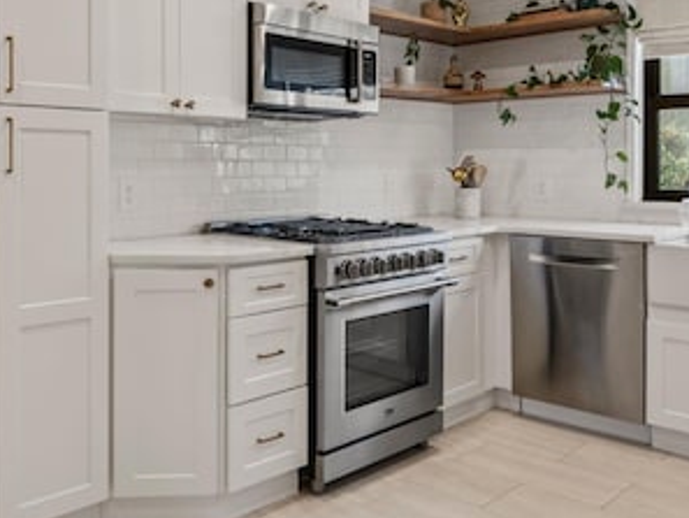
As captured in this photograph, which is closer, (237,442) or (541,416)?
(237,442)

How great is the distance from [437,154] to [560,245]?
45.9 inches

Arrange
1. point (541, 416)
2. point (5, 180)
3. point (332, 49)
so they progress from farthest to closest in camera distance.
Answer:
point (541, 416), point (332, 49), point (5, 180)

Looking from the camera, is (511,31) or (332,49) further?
(511,31)

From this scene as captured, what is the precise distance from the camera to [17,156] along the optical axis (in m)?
2.28

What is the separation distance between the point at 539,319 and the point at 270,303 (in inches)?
65.6

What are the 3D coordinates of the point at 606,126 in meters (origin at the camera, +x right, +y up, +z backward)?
(1.40, 0.73, -4.33)

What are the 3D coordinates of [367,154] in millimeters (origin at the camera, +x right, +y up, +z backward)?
(117, 581, -4242)

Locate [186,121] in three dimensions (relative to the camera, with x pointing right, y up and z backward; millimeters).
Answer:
(-688, 595, -3239)

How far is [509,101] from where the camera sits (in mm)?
4598

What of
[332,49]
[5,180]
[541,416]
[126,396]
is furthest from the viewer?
[541,416]

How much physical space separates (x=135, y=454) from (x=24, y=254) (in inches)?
32.1

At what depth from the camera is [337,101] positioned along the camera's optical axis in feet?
11.3

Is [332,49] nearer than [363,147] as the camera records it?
Yes

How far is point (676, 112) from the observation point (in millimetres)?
4283

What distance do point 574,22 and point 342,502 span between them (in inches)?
109

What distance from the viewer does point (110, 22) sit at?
2.65 metres

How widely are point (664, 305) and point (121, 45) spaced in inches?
102

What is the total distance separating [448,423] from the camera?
12.9 feet

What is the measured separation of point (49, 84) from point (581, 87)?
9.37 feet

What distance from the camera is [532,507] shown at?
3070 mm

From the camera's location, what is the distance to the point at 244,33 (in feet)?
10.2

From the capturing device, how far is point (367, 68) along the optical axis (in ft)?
11.9
